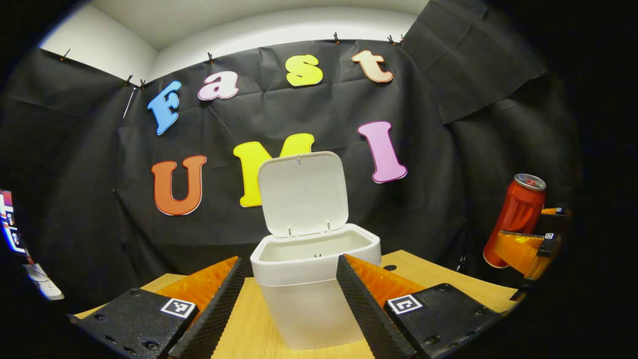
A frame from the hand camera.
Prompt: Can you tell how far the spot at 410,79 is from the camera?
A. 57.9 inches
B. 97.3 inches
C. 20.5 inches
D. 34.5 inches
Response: D

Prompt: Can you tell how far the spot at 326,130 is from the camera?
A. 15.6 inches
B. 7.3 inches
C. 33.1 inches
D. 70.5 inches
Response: C

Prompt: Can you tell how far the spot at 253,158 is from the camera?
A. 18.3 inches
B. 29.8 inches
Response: B

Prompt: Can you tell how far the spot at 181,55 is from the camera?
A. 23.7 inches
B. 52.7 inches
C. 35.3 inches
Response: C

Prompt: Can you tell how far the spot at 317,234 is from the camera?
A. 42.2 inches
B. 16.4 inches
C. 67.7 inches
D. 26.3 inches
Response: B

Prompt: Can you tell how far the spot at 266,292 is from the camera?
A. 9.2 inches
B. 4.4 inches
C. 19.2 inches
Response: A

